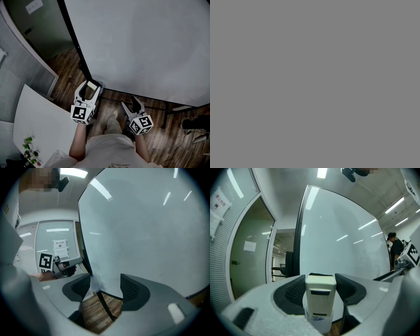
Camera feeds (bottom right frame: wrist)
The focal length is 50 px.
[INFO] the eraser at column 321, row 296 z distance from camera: 7.5 cm
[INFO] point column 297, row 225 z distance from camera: 18.0 cm
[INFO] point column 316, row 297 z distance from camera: 7.6 cm
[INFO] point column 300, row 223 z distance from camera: 18.3 cm
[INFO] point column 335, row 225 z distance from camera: 21.8 cm
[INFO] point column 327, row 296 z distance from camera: 7.4 cm
